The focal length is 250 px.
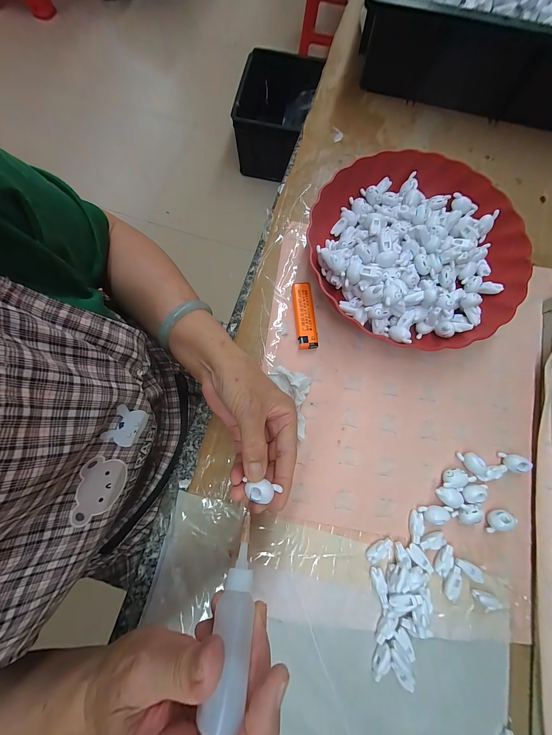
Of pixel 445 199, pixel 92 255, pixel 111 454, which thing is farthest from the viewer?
pixel 445 199

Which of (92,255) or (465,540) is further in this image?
(465,540)

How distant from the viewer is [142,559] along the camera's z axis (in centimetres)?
25.8

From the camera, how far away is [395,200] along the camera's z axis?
330 millimetres

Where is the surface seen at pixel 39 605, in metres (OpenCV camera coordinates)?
(-0.164, 0.165, 0.174)

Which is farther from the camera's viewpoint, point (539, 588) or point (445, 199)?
point (445, 199)

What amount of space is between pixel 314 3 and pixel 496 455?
114.64 inches

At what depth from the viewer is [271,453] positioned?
0.780 feet

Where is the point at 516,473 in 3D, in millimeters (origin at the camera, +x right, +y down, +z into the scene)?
(270, 119, 281)

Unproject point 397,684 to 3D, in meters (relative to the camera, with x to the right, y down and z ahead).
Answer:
(0.112, 0.292, 0.231)

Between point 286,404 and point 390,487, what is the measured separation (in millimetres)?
155

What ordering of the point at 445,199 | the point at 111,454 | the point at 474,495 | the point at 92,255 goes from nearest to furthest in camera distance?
the point at 111,454, the point at 92,255, the point at 474,495, the point at 445,199

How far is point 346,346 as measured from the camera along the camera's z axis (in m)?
0.303

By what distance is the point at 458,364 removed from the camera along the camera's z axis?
12.02 inches

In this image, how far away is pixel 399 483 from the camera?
0.272 meters

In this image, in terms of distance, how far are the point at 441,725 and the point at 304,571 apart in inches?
6.93

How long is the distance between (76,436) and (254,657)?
0.168 m

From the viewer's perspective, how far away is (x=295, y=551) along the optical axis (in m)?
0.253

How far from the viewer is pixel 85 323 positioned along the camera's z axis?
186 mm

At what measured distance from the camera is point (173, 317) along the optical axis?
0.249m

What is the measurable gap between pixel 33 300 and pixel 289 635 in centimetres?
35.4

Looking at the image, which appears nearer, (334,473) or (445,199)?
(334,473)

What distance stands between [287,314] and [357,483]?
0.682 feet
